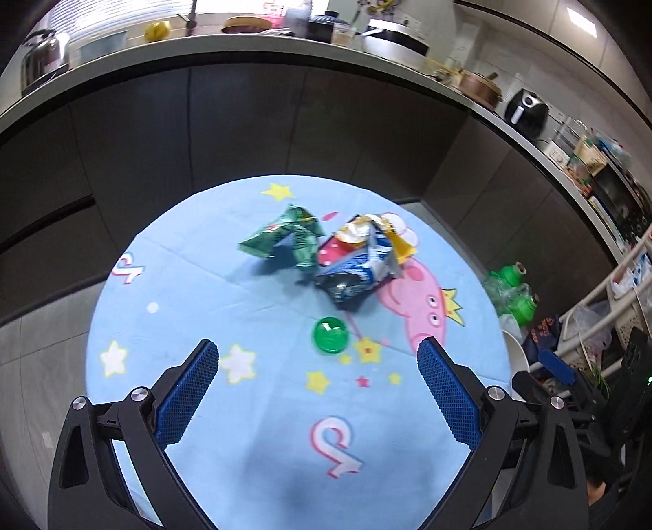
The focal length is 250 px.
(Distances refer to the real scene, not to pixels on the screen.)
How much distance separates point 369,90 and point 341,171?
1.232 ft

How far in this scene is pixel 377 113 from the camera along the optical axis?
805 millimetres

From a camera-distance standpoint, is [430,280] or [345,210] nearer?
[430,280]

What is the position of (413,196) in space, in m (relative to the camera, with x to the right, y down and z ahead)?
(0.594, -0.492, 1.458)

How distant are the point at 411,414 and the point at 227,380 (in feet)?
0.615

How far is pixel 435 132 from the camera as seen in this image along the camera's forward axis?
40.76 inches

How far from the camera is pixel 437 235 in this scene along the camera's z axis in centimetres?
40.8

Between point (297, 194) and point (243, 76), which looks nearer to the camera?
point (297, 194)

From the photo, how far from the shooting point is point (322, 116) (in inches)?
28.46

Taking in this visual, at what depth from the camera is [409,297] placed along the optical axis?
0.310m

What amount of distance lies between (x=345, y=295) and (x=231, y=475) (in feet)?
0.687

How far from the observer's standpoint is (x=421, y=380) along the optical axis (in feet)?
0.806

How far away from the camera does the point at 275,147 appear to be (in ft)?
2.439

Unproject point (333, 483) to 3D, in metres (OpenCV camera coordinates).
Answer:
(0.012, 0.187, 0.166)

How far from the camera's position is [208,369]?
98 mm

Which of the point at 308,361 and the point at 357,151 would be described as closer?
the point at 308,361

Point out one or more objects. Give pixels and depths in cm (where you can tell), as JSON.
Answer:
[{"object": "green bottle cap", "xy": [329, 335], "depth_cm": 25.1}, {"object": "white shelf rack", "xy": [622, 309]}, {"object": "light blue cartoon cloth", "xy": [261, 449], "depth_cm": 17.5}]

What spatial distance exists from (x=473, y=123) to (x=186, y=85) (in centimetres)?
136.9
